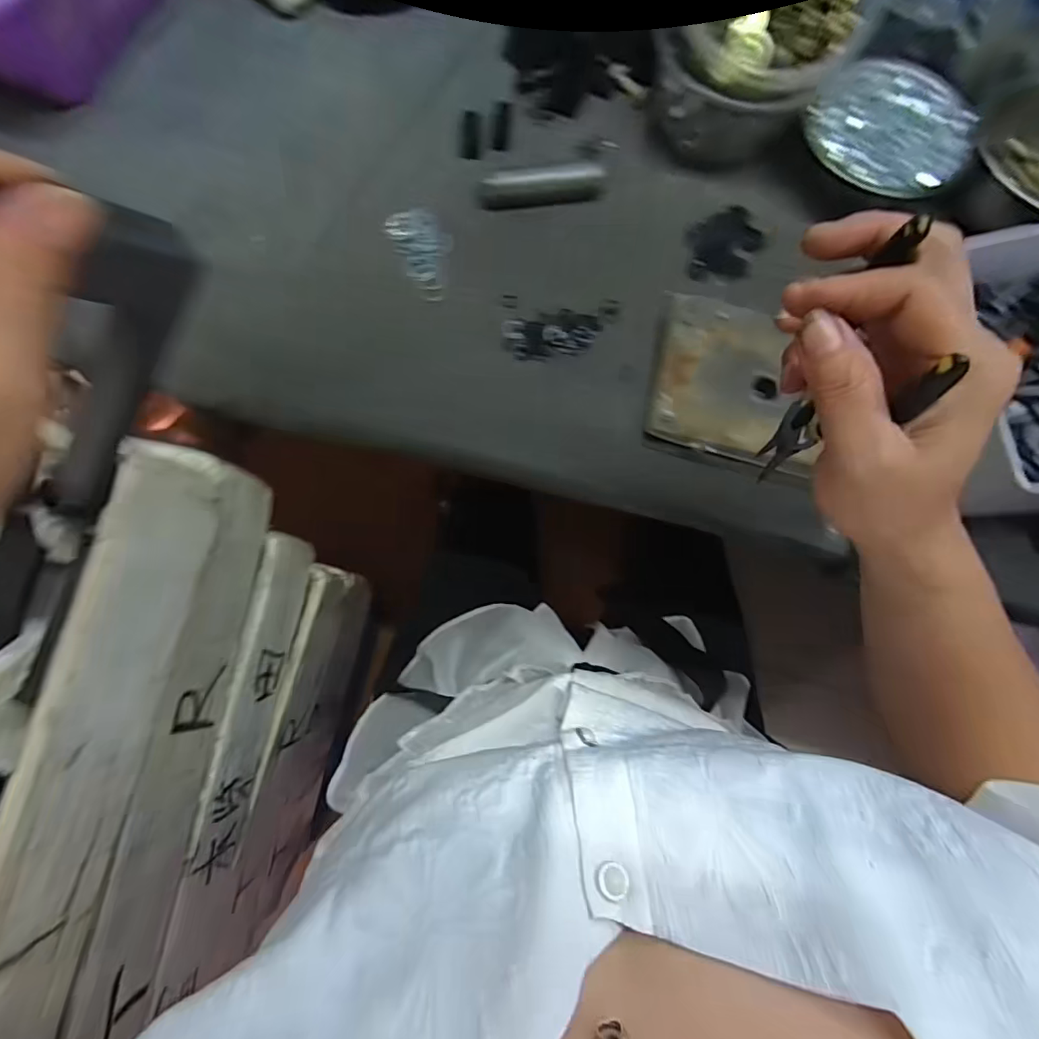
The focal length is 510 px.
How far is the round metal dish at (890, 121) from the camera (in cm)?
39.1
